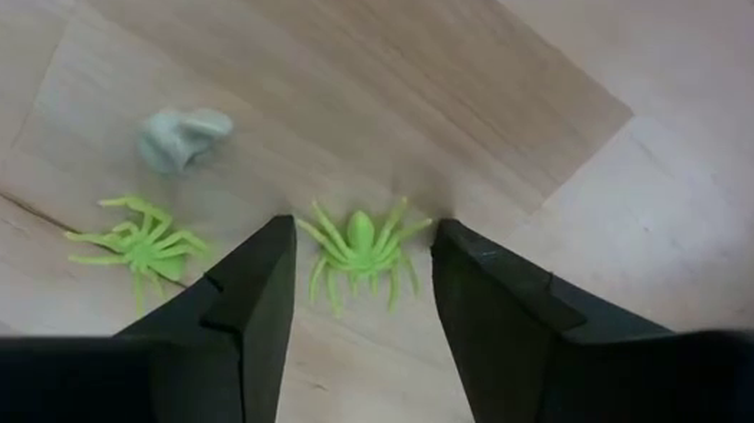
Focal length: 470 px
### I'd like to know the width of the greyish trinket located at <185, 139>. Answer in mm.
11 mm

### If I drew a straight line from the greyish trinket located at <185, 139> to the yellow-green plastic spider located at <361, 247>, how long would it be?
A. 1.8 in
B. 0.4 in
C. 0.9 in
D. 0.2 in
A

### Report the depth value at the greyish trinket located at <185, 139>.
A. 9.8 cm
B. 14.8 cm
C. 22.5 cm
A

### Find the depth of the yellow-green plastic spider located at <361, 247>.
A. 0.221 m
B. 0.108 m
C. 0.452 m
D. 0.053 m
B

